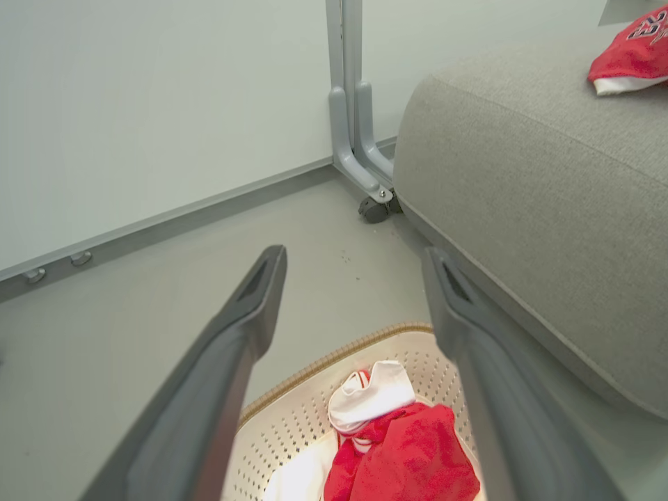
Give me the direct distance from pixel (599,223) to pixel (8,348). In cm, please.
The distance is about 88.0 cm.

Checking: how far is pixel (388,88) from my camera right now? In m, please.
It's 0.778 m away.

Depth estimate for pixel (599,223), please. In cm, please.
The depth is 32.9 cm.

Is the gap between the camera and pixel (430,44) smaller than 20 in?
No

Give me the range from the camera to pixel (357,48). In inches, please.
It's about 26.9 in away.

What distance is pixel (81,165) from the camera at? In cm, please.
Pixel (81,165) sits about 56.3 cm away.

